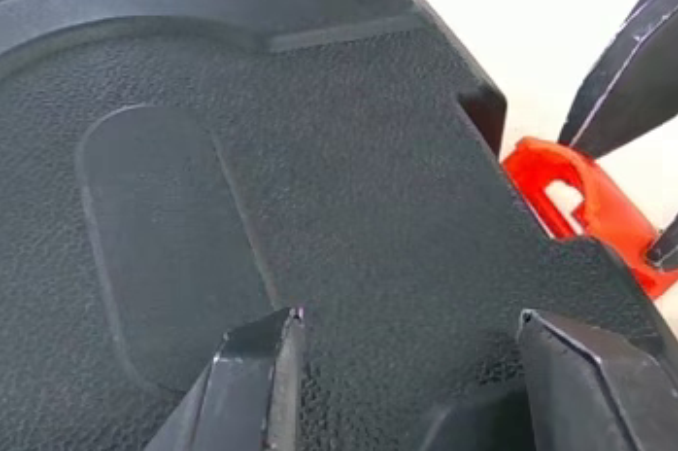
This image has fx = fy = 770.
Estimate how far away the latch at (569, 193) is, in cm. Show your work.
Actual size ≈ 4.0 cm
Edge pixels: (520, 139), (661, 295)
Apparent size = √((661 − 520)² + (295 − 139)²) = 210 px
Depth = focal length × actual size ÷ apparent size = 770 × 4.0 ÷ 210 = 14.7 cm
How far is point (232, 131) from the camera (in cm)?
12.8
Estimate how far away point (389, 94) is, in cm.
13.9
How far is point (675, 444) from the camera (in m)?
0.064
